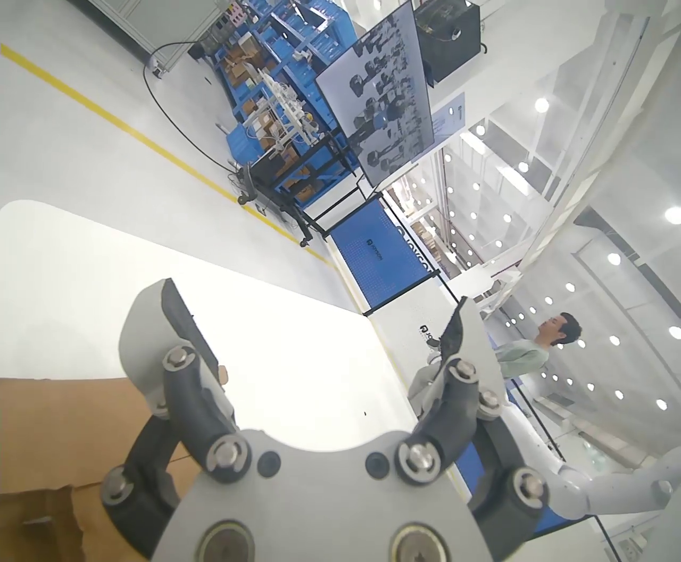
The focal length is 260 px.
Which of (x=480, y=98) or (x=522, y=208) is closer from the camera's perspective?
(x=480, y=98)

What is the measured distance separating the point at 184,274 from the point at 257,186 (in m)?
2.313

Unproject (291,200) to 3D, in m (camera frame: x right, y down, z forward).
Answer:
(-0.391, -0.989, 2.964)

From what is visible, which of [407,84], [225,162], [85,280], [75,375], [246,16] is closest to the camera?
[75,375]

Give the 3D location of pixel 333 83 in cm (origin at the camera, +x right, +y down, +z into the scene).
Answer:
(5.8, -146.9, 179.2)

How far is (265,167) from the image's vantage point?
2375mm

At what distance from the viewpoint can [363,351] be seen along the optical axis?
2.529 feet

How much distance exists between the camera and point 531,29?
2.588 metres

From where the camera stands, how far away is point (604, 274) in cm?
415.8

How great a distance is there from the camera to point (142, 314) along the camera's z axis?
0.086 metres

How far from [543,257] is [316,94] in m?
5.459

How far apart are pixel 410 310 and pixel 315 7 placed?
15.109 ft

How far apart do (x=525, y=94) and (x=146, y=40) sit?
4.800m

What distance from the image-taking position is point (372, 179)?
9.237 feet

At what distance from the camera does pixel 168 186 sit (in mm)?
1463

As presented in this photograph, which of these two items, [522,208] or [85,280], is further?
[522,208]

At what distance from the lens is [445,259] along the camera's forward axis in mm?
5987

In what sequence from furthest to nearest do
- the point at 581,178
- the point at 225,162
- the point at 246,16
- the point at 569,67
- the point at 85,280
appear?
the point at 246,16, the point at 581,178, the point at 569,67, the point at 225,162, the point at 85,280

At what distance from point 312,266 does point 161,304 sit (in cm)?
281.7

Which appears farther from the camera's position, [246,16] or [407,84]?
[246,16]

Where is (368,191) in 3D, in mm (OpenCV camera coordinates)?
(585, -1259, 3403)

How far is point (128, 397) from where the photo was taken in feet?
0.566

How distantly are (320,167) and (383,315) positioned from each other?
82.33 inches
